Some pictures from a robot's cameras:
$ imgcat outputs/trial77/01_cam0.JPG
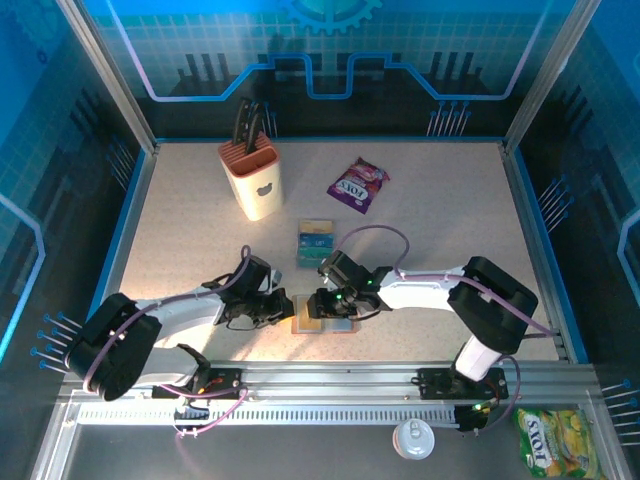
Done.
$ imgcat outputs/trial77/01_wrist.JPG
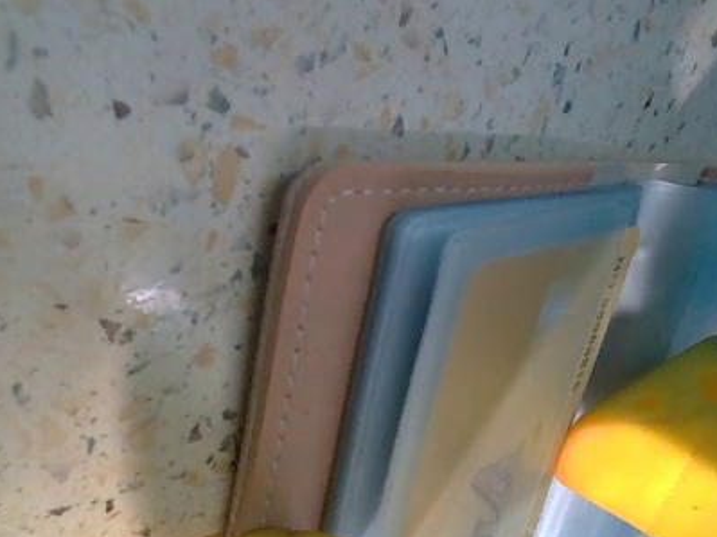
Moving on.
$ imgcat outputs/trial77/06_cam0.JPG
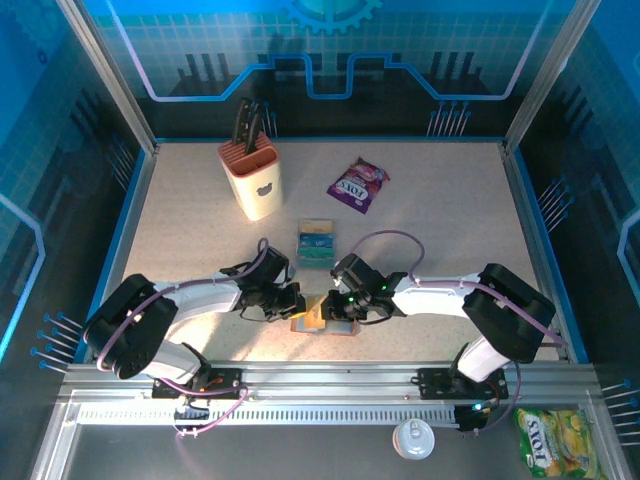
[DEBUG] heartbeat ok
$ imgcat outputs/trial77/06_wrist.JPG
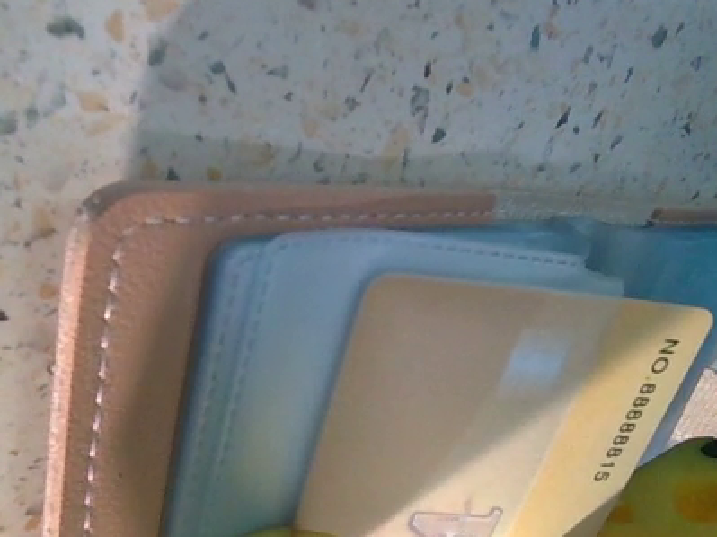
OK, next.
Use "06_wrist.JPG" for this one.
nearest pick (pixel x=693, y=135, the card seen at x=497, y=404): The card seen at x=497, y=404.
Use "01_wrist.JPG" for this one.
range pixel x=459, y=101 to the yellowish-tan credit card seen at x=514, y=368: 4.2 cm.
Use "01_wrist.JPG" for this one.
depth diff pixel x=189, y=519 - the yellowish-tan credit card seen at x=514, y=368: -2.8 cm.
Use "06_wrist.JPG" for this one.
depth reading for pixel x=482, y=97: 9.3 cm.
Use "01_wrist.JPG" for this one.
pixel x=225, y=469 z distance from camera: 8.3 cm.
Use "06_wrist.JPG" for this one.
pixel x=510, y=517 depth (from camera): 10.8 cm.
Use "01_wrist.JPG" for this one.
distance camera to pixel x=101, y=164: 5.9 cm.
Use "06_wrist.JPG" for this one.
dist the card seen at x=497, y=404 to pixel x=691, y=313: 2.9 cm.
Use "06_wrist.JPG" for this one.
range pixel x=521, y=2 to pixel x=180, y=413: 6.5 cm.
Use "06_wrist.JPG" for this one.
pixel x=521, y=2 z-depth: 9.1 cm.
